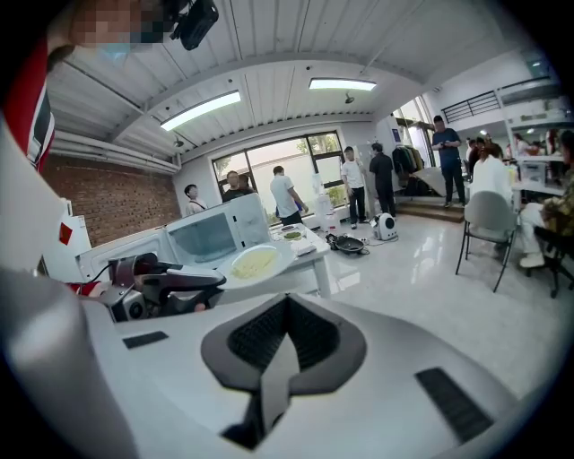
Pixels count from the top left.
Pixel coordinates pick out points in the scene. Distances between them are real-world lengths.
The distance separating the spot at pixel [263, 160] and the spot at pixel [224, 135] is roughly one hundred three centimetres.
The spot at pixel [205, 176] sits two hundred sixty-four centimetres from the camera.
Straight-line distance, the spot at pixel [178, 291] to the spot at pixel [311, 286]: fifty centimetres.
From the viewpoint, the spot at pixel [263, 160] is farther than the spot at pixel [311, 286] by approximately two hundred forty-four centimetres.
